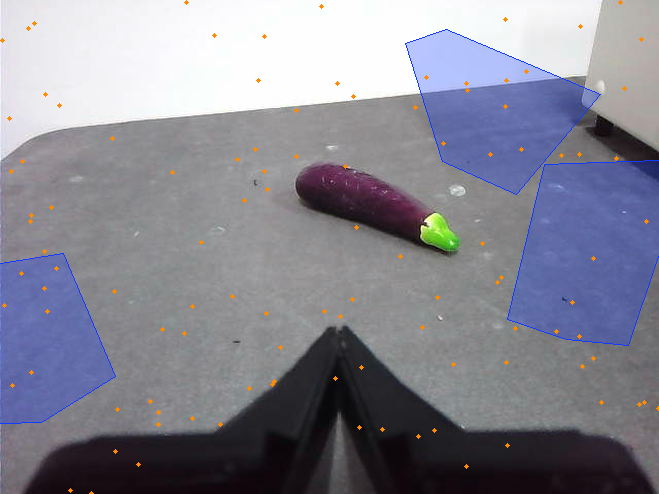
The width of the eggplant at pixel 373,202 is 1.5 inches.
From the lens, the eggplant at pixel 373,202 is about 15.3 inches away.
